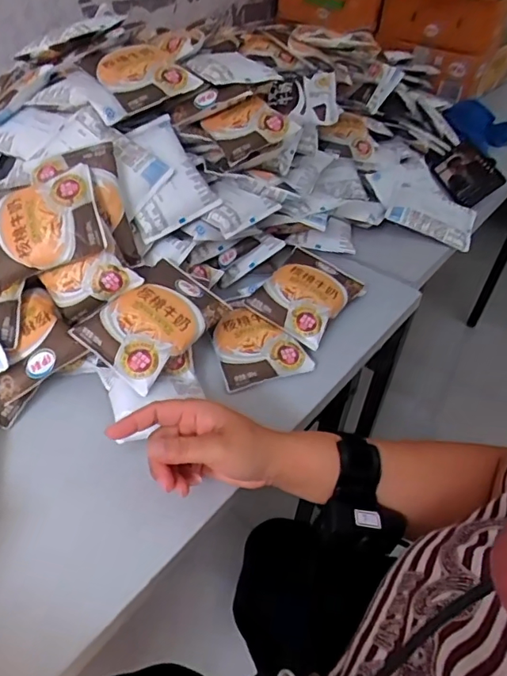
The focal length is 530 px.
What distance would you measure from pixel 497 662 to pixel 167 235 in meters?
0.486

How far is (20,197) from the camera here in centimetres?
53.7

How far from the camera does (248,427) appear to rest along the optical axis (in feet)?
1.442

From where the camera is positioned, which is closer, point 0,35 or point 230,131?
point 230,131

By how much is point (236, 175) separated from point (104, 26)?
9.95 inches

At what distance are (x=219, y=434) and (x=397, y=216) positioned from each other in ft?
1.636

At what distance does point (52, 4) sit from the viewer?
975 mm

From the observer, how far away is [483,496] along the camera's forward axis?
1.491 feet

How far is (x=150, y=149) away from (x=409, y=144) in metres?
0.527

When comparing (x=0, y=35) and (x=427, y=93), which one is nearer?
(x=0, y=35)

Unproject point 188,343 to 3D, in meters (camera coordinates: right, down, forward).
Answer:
(-0.065, 0.005, 0.525)

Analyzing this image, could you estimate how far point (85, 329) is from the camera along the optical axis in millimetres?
514

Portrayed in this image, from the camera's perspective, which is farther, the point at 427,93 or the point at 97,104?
the point at 427,93

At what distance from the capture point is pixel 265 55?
0.769 metres

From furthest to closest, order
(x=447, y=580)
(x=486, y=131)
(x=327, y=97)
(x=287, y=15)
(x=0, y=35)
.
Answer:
1. (x=287, y=15)
2. (x=486, y=131)
3. (x=0, y=35)
4. (x=327, y=97)
5. (x=447, y=580)

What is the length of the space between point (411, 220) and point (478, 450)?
1.331 ft

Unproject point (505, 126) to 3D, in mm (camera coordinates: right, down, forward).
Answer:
(513, -431, 1067)

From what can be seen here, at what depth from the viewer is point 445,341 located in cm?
181.9

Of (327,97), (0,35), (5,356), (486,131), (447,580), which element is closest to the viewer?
(447,580)

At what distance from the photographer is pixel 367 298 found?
0.661m

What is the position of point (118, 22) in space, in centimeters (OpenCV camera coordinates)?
(-16.9, -39.4, 65.6)

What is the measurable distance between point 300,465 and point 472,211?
1.864ft

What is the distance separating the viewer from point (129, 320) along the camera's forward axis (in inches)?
20.56
